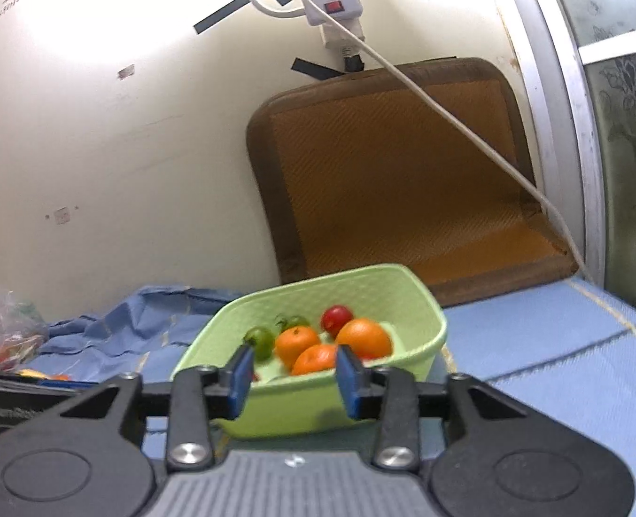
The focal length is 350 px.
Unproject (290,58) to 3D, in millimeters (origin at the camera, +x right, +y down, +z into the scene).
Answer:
(-33, -266, 412)

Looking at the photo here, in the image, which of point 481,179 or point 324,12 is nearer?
point 324,12

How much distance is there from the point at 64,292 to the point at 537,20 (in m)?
0.89

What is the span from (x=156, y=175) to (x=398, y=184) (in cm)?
33.6

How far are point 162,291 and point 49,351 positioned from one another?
0.25 meters

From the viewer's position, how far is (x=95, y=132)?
441 mm

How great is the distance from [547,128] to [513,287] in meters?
0.25

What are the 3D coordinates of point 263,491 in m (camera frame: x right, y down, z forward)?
(-0.008, 0.036, 0.045)

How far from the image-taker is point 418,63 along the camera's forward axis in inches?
15.56

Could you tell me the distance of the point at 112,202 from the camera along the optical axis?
472 mm

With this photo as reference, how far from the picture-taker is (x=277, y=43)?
407mm

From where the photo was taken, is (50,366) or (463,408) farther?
(50,366)

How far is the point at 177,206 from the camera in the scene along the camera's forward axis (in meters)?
0.47

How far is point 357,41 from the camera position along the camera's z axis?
310mm

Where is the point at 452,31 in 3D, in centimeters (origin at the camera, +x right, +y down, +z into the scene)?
(19.4, -31.8, 39.2)

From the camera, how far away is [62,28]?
0.39 metres

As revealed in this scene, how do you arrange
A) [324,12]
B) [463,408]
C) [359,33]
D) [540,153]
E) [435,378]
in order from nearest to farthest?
[463,408], [435,378], [324,12], [359,33], [540,153]

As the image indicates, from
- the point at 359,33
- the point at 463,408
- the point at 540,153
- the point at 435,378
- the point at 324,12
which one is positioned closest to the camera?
the point at 463,408

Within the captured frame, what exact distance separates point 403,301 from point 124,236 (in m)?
0.42

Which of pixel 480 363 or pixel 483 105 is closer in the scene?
pixel 480 363

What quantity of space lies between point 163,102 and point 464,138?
416mm

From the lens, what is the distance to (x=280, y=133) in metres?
0.41

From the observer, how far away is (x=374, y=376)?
101 millimetres
